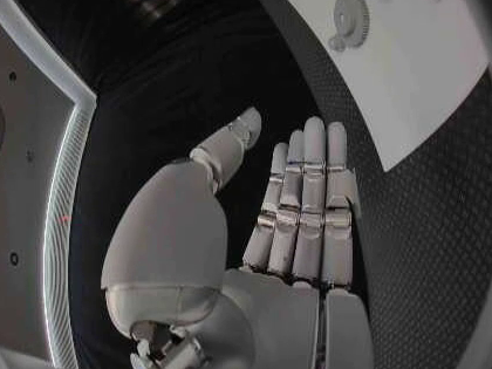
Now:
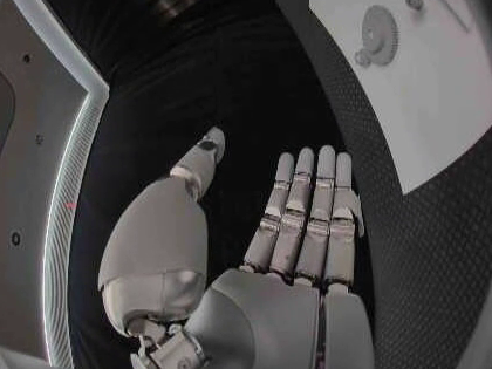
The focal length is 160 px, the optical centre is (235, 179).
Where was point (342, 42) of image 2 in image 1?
[317, 29]
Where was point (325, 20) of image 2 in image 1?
[300, 9]
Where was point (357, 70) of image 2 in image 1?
[333, 55]
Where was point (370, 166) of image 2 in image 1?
[352, 148]
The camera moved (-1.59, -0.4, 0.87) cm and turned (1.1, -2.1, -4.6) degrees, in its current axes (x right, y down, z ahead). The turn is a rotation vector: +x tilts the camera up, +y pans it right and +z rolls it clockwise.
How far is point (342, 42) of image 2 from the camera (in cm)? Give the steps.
Match in image 1: (317, 29)
Lens distortion: too large to triangulate
Depth ≈ 19.4 cm
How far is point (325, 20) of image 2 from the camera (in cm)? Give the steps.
Match in image 1: (300, 9)
Lens distortion: too large to triangulate
Depth ≈ 22.2 cm
